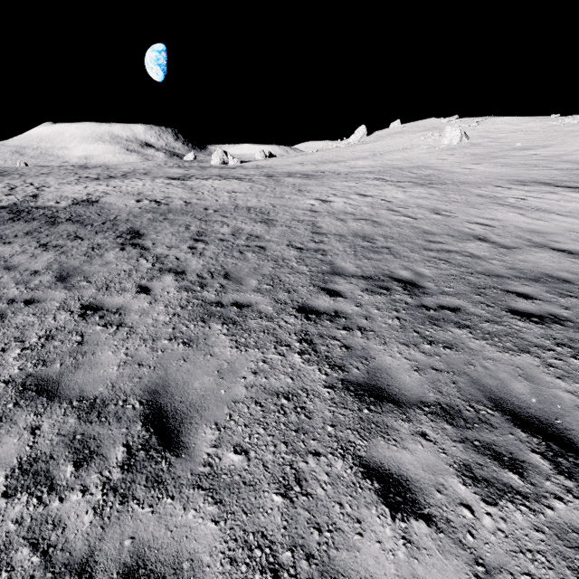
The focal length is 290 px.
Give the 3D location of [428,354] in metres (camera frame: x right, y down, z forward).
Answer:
(2.09, 0.98, 4.37)

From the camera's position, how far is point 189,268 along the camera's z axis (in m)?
7.55

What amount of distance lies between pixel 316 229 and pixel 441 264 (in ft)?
16.6

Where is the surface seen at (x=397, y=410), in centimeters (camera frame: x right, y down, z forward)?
(126, 141, 338)

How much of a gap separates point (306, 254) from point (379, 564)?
288 inches

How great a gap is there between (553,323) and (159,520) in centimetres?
663

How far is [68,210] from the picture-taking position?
15000 mm

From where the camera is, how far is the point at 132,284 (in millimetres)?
6543

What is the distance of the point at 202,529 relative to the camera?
226 centimetres

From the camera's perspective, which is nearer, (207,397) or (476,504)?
(476,504)

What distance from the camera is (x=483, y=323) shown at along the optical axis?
5.22 meters

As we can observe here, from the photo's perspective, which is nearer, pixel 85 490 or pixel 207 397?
pixel 85 490

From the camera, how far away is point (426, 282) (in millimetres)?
6875

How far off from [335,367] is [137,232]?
9.84 meters

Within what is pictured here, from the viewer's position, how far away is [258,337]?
4.69 metres

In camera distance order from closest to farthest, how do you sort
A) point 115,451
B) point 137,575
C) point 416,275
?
point 137,575 → point 115,451 → point 416,275

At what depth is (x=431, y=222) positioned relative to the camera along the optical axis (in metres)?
12.5

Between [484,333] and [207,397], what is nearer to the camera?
[207,397]

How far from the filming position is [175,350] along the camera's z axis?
14.3ft

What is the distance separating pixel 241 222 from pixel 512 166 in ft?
87.0

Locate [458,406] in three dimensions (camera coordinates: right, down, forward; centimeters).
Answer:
(201, 139, 344)

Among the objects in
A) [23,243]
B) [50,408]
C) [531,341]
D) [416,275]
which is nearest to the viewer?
[50,408]

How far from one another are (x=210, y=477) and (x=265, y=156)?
253 feet
